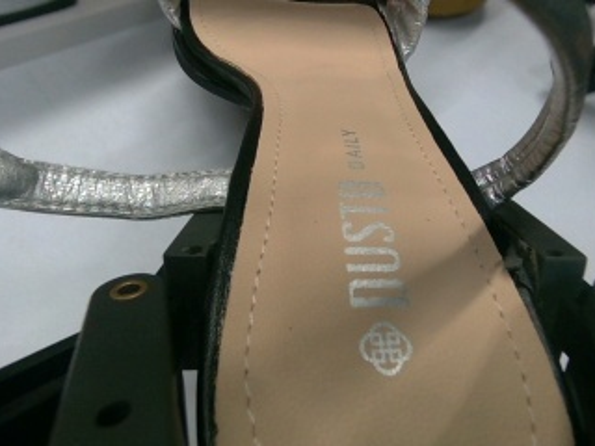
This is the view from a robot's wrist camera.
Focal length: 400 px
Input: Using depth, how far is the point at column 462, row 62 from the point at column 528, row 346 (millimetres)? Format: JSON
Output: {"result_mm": 202}
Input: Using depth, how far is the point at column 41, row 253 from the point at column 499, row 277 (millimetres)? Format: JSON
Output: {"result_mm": 147}
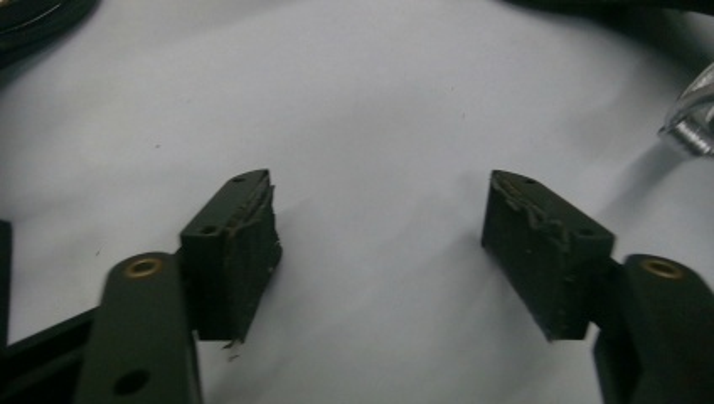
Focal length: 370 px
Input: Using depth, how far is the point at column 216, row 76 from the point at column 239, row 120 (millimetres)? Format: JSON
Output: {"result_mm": 24}
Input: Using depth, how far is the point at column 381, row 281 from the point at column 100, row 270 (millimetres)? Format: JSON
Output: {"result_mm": 79}
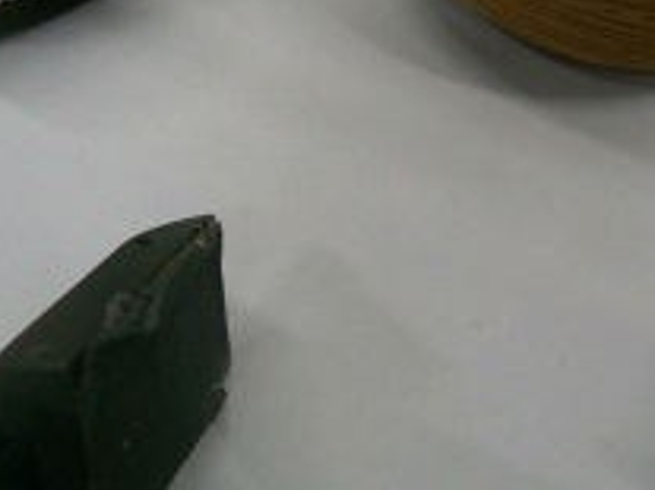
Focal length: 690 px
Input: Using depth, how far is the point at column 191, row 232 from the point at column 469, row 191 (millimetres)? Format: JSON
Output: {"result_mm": 48}
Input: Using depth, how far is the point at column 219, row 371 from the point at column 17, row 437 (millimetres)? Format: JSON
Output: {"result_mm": 37}
